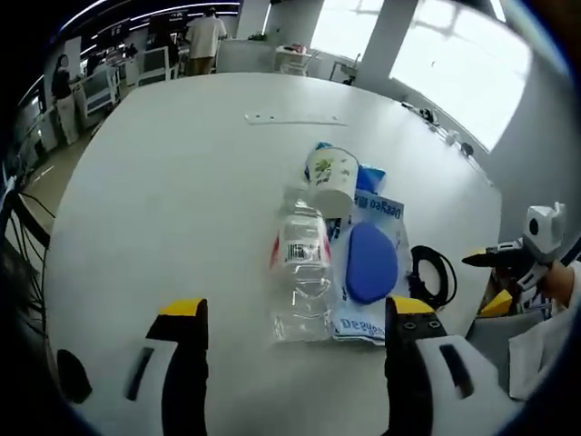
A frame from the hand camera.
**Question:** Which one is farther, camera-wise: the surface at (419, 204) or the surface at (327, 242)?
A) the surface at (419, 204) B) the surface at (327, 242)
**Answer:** A)

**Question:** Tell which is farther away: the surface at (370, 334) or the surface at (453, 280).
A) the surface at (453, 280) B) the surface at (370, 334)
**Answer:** A)

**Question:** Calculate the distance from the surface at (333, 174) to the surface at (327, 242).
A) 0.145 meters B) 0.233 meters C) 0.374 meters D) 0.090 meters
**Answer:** D)

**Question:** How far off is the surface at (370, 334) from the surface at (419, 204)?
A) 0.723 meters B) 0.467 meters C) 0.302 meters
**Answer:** C)

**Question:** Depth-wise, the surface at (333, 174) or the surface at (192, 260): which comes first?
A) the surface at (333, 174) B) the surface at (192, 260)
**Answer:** B)

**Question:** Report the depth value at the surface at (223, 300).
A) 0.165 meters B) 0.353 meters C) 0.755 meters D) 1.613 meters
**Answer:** A)

